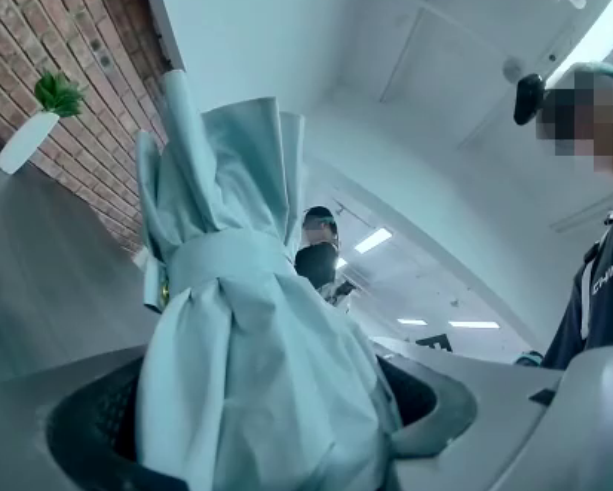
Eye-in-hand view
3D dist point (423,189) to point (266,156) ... 2.08 meters
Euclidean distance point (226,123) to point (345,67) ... 2.52 meters
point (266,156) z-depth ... 0.10 meters
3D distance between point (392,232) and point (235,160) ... 3.49 meters
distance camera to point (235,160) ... 0.10 meters
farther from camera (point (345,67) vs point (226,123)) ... Point (345,67)
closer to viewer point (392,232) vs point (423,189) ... Point (423,189)
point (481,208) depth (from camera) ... 1.88 meters
